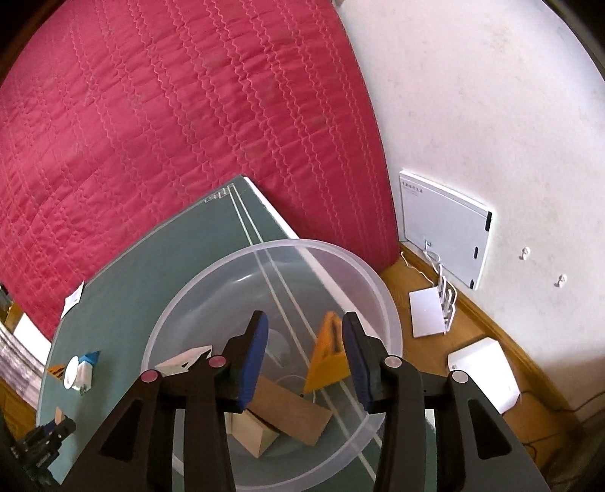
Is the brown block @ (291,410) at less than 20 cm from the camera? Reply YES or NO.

YES

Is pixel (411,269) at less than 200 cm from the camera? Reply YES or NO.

YES

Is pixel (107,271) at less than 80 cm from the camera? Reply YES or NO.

YES

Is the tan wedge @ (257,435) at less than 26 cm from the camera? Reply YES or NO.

YES

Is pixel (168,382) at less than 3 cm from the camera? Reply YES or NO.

NO

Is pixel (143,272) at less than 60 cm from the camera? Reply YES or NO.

YES

